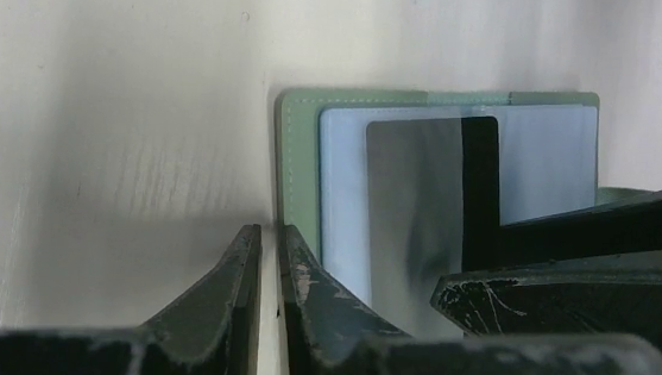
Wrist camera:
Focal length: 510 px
The wallet near [298, 154] has a depth from the camera of 15.6 cm.
Between the card near [415, 201] and the surface at [162, 124], the one that lies farther from the camera is the card near [415, 201].
The estimated depth of the surface at [328, 51] from the camera is 16.3 cm.
The depth of the surface at [340, 85] minus the depth of the surface at [155, 61] comes out to 3.4 cm.
Measured from the camera, the surface at [497, 174] is 19.8 cm away.
Judging by eye, the surface at [268, 80] is 15.1 cm from the camera.
